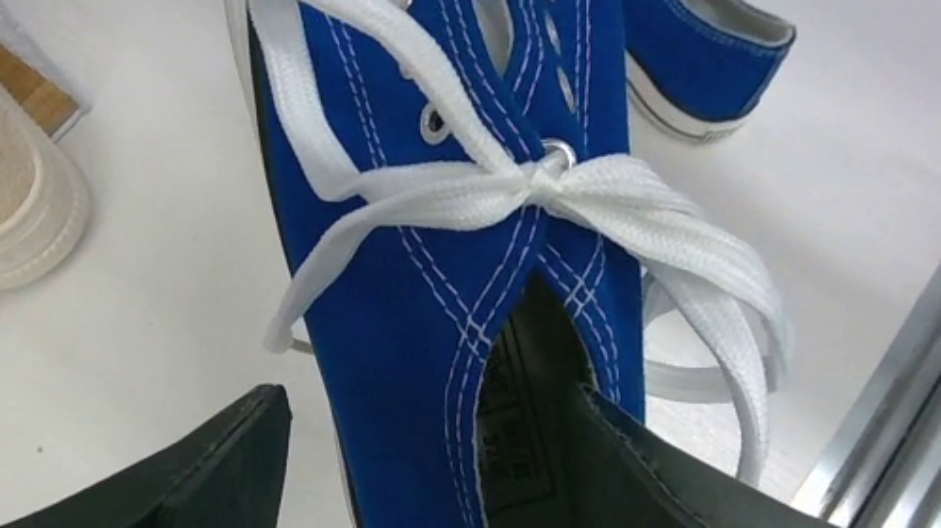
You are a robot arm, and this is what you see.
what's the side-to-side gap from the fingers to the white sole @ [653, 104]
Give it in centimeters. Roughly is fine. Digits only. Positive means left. -13
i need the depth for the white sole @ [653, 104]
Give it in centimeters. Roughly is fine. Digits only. 40
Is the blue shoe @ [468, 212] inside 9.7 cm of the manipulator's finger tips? Yes.
